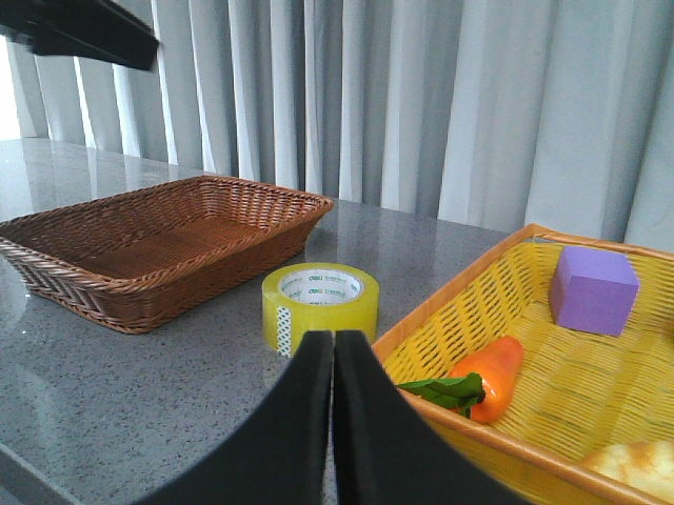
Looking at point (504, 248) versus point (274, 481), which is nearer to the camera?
point (274, 481)

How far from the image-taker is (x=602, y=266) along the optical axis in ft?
1.614

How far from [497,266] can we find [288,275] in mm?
198

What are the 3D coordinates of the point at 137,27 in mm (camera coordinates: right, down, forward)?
(-116, -125, 309)

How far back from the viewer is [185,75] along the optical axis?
3.317ft

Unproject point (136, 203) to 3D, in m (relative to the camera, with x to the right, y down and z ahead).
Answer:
(-0.263, -0.049, 0.696)

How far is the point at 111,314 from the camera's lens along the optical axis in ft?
1.536

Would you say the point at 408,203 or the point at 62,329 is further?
the point at 408,203

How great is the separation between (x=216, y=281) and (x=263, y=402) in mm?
465

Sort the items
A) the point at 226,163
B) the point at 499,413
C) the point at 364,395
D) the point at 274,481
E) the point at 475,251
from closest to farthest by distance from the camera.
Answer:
the point at 274,481 → the point at 364,395 → the point at 499,413 → the point at 475,251 → the point at 226,163

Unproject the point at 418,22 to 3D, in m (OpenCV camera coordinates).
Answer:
(0.122, -0.313, 0.751)

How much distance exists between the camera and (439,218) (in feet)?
2.735

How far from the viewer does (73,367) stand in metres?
0.431

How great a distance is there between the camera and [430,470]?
0.064 meters

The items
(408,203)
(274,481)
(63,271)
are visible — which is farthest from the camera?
(408,203)

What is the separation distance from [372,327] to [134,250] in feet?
1.172

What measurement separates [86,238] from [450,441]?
52.7 centimetres

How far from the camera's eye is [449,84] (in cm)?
78.7

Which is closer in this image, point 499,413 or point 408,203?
point 499,413

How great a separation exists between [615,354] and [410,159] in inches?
18.06

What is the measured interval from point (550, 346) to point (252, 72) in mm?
701

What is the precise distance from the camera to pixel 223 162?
105.2 cm

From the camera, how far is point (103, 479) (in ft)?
1.073
